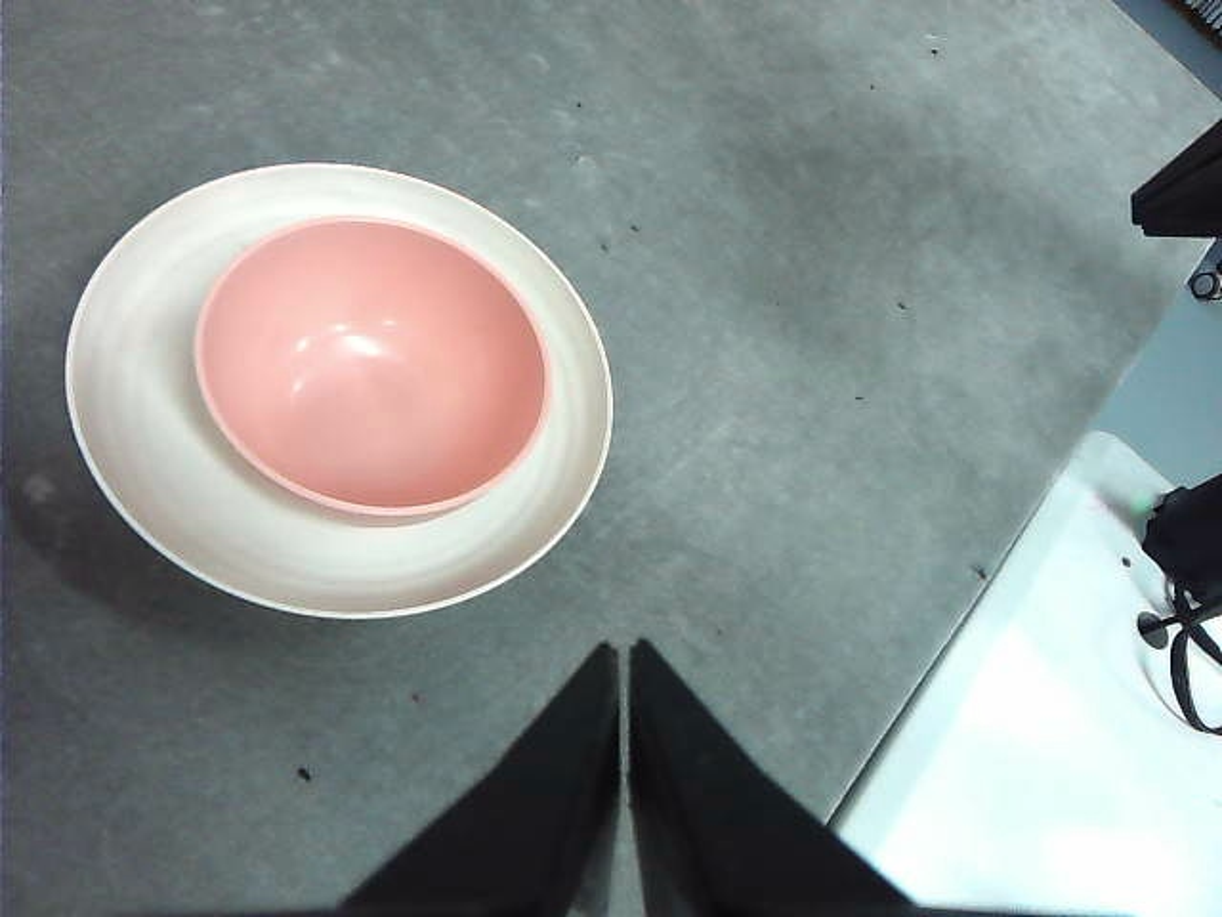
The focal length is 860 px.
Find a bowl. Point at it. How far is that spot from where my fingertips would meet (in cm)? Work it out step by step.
Where the fingertips would meet: at (632, 668), depth ≈ 12.3 cm
Bowl: at (371, 363), depth ≈ 36.7 cm
Ahead = object depth - fingertip depth = 36.7 - 12.3 = 24.4 cm
Right of the fingertips ≈ -10.8 cm
Down from the fingertips ≈ -7.0 cm
Straight-line distance = √(ahead² + right² + down²) = √(24.4² + (-10.8)² + (-7.0)²) = 27.6 cm
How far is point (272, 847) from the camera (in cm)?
27.8
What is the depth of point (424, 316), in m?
0.372
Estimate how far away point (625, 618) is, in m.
0.359
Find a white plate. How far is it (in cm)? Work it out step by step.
Pixel: (167, 469)
Edges: (67, 390), (610, 390)
Apparent size = 610 - 67 = 543 px
Actual size ≈ 19.3 cm
Distance = focal length × actual size / apparent size = 860 × 19.3 / 543 = 30.6 cm
